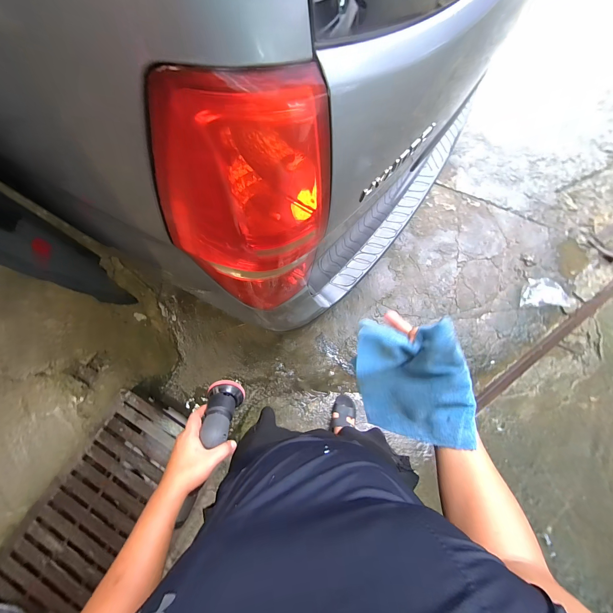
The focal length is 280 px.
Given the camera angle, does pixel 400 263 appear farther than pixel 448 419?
Yes

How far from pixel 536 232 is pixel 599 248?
0.386 metres

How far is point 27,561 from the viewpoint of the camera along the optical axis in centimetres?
111.2

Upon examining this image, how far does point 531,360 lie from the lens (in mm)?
1429

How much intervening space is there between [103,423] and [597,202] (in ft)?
9.835

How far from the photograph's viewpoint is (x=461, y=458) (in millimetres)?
399

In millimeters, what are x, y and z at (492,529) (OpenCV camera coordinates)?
(231, 278, 344)

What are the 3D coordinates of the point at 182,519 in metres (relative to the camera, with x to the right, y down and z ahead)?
(-0.255, 0.438, 0.568)

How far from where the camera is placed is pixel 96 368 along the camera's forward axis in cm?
132.9

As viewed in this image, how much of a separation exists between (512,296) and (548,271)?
28.8 cm

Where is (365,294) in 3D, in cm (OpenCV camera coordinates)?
(32.6, -6.4, 151.4)

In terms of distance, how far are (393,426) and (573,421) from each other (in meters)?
1.507

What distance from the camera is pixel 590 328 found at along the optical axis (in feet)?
4.853

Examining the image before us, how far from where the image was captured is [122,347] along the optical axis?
4.723 ft

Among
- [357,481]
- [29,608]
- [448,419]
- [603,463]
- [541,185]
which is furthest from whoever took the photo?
[541,185]

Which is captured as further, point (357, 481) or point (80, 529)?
point (80, 529)

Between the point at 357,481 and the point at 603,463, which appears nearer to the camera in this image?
the point at 357,481

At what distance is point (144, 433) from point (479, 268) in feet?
6.347

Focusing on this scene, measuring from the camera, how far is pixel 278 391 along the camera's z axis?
1.404m

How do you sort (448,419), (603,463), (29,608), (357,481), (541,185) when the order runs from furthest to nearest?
(541,185), (603,463), (29,608), (448,419), (357,481)

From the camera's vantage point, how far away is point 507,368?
1.446 metres

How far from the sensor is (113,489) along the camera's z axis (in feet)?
3.959

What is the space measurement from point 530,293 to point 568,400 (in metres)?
0.565
